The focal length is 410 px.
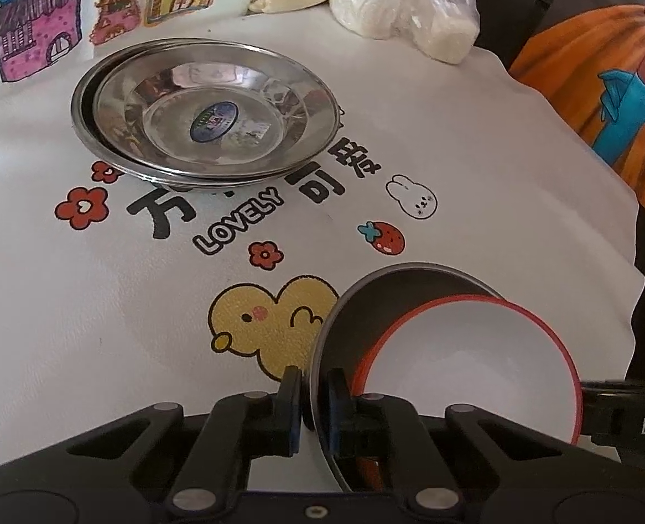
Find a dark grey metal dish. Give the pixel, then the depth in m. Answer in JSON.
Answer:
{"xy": [367, 309], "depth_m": 0.160}

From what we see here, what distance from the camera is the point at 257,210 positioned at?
0.791 ft

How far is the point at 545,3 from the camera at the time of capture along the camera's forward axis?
62.7 cm

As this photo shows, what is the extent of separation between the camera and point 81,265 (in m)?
0.184

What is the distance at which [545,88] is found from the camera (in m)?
0.742

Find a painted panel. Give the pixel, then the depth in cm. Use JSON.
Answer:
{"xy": [644, 93], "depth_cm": 59.9}

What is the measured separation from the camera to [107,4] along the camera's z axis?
0.247 metres

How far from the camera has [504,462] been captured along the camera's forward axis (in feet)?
0.210

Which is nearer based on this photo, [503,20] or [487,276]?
[487,276]

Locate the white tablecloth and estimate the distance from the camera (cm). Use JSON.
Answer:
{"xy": [8, 287], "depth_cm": 16.2}

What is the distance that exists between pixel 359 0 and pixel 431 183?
26.1 cm

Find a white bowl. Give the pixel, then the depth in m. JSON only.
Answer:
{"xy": [467, 364], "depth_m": 0.145}

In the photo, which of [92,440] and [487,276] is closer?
[92,440]

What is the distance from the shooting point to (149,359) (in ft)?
0.562

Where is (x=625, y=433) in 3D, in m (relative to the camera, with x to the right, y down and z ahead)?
(0.106, 0.058, 0.106)

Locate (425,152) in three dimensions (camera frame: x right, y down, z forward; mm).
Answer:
(88, -94, 338)

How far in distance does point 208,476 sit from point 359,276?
0.600 ft

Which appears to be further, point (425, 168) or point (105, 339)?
point (425, 168)

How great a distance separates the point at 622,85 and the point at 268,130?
791mm

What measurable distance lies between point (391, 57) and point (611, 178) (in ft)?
1.211

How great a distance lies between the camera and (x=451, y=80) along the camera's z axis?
0.460m
